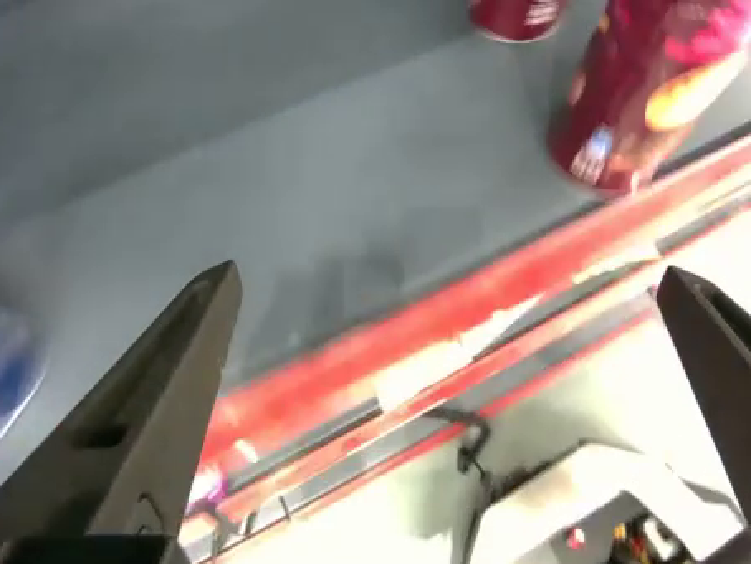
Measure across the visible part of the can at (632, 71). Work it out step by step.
Real size ≈ 6.1 cm
Endpoints: (585, 50), (707, 106)
Apparent size = √((707 - 585)² + (106 - 50)²) = 134 px
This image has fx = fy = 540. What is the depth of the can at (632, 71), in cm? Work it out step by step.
Depth = focal length × real size / apparent size = 540 × 6.1 / 134 = 24.6 cm
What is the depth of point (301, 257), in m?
0.30
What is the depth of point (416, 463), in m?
1.16
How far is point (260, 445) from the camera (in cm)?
29.3
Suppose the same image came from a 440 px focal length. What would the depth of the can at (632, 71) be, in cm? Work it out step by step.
Depth = focal length × real size / apparent size = 440 × 6.1 / 134 = 20.0 cm
